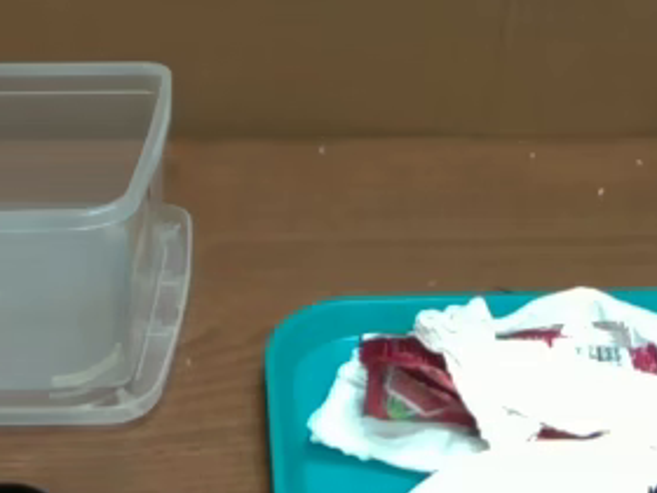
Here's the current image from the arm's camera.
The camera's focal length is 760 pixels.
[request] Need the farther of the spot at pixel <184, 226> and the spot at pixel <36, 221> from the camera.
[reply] the spot at pixel <184, 226>
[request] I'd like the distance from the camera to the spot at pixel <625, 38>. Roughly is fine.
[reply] about 0.60m
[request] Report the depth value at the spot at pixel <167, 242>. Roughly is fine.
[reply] about 0.43m
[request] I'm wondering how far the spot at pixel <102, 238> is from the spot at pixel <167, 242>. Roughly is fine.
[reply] about 0.14m
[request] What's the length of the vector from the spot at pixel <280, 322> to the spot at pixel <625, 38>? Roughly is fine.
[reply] about 0.37m
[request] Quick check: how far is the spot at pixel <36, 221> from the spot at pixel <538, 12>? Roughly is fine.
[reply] about 0.43m
